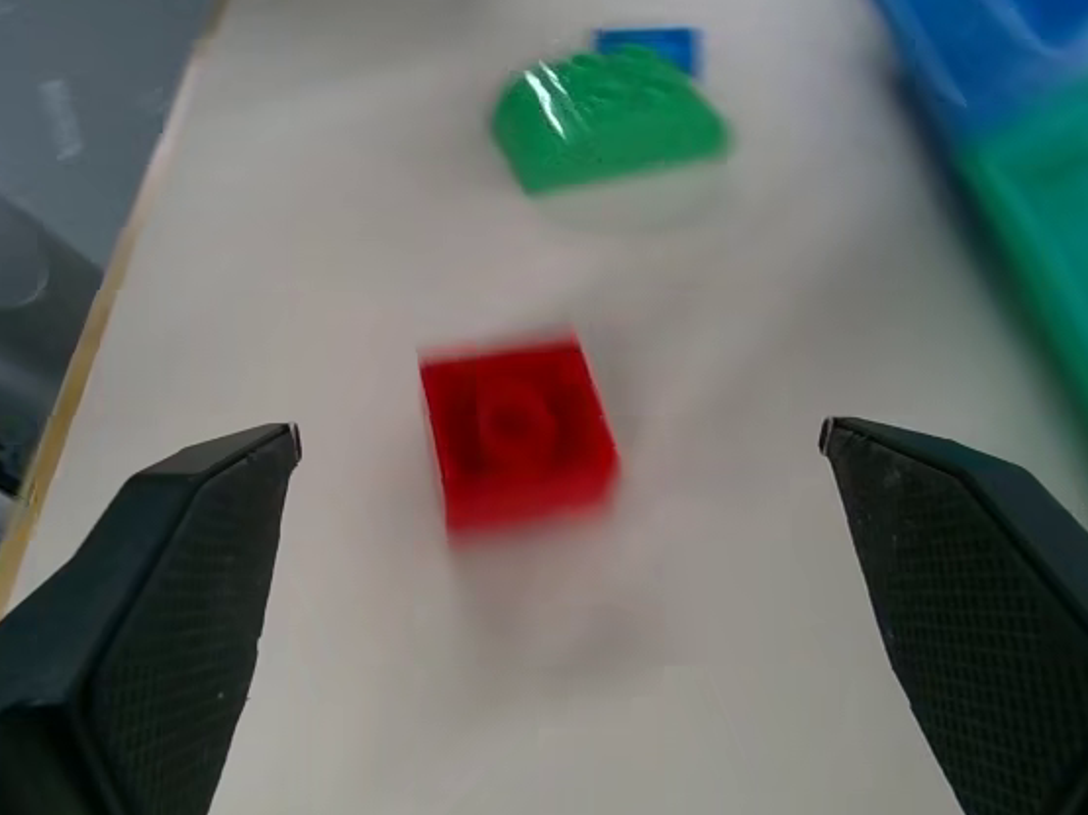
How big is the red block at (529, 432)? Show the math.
Physical size ≈ 3.2 cm
Edges: (435, 448), (604, 420)
Apparent size = √((604 − 435)² + (448 − 420)²) = 171 px
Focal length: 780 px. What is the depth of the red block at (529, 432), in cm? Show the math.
Distance from the camera = focal length × physical size / apparent size = 780 × 3.2 / 171 = 14.6 cm
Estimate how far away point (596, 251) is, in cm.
20.3
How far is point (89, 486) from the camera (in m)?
0.16
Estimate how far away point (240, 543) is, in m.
0.08
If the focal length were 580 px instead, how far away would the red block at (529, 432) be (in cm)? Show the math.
Distance from the camera = focal length × physical size / apparent size = 580 × 3.2 / 171 = 10.9 cm
